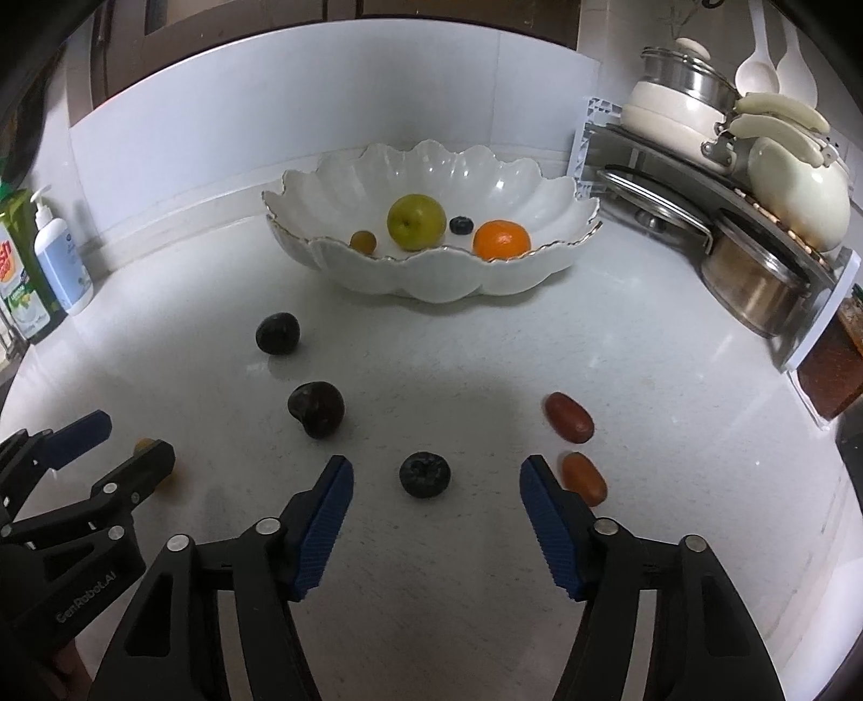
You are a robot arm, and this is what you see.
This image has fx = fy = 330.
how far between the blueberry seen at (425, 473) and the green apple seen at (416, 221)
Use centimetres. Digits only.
19
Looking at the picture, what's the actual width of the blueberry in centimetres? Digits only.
2
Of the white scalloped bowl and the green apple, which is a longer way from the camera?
green apple
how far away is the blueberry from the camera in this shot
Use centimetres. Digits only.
14
